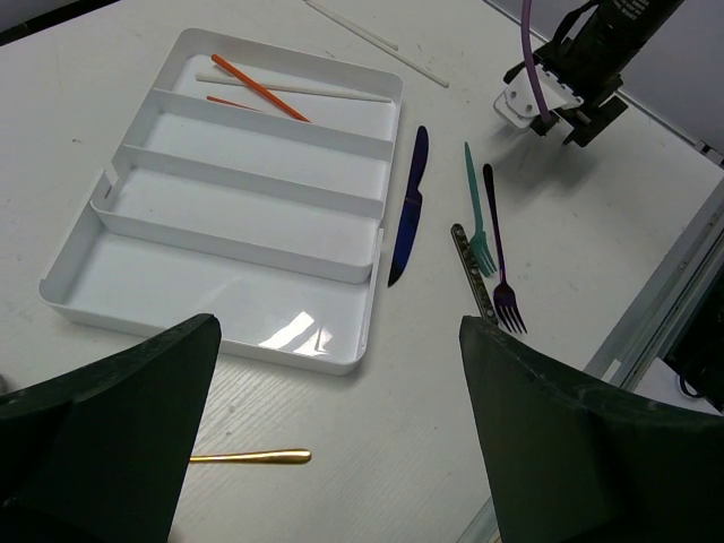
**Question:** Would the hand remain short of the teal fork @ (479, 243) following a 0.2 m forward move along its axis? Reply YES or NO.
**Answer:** YES

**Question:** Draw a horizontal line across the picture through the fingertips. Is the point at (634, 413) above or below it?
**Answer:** below

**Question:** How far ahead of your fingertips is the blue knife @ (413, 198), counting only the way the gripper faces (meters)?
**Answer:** 0.292 m

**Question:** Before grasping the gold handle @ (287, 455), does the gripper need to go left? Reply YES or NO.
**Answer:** YES

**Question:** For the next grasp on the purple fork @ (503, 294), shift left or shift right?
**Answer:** right

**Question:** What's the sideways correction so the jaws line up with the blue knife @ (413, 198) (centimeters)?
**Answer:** 6.9 cm to the right

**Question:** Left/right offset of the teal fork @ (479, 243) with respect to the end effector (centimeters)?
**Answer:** 13.7 cm to the right

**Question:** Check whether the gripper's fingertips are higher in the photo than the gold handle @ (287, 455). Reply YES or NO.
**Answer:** YES

